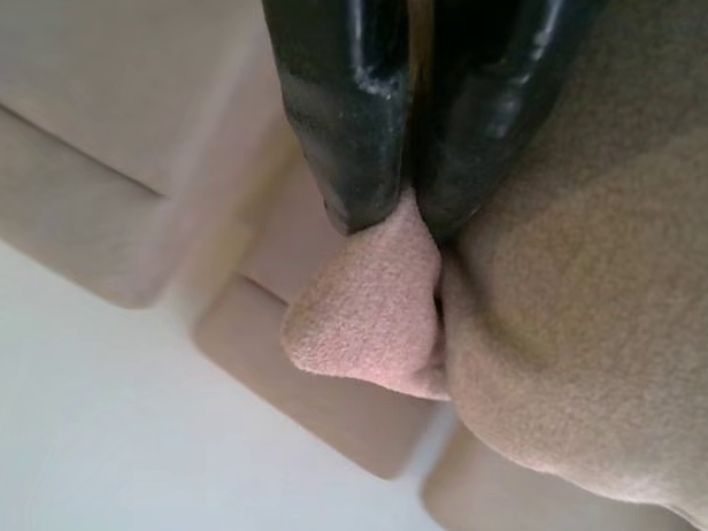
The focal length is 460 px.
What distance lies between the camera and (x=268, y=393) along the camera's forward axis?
3.231 feet

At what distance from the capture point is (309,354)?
78 mm

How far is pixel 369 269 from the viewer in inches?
3.11

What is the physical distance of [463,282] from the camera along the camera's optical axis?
9.4 cm

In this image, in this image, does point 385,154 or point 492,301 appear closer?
point 385,154

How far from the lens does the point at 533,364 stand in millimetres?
81

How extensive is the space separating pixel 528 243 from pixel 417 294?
0.85 inches

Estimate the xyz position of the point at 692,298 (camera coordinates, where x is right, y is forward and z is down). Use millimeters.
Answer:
(49, 66, 5)

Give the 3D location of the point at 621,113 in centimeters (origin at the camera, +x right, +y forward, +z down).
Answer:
(4.2, 7.2, -2.4)

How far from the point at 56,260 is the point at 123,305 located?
149 millimetres

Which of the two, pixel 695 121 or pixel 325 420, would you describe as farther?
pixel 325 420

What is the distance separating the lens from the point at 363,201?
76mm

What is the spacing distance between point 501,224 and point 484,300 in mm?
15

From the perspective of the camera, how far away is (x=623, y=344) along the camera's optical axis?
0.071m

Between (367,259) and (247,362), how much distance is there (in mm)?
970

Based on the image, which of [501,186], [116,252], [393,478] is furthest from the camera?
[393,478]

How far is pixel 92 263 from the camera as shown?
82.1 cm

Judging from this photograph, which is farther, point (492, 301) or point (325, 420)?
point (325, 420)

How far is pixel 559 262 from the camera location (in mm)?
77

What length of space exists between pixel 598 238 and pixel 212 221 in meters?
0.886

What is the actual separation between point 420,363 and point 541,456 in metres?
0.029

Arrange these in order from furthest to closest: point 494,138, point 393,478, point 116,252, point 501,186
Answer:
point 393,478, point 116,252, point 501,186, point 494,138

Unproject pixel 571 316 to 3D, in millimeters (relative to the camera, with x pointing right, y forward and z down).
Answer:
(36, 76, 8)
